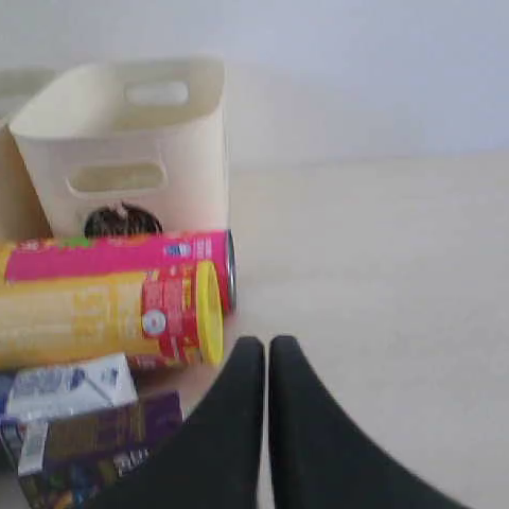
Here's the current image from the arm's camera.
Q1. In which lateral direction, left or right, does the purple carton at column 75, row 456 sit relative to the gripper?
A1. left

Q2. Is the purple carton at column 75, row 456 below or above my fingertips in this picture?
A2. below

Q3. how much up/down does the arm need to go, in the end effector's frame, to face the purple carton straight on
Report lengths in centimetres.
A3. down by 14.1

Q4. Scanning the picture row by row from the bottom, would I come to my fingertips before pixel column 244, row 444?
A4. no

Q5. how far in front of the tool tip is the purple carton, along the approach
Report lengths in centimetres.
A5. 12.4

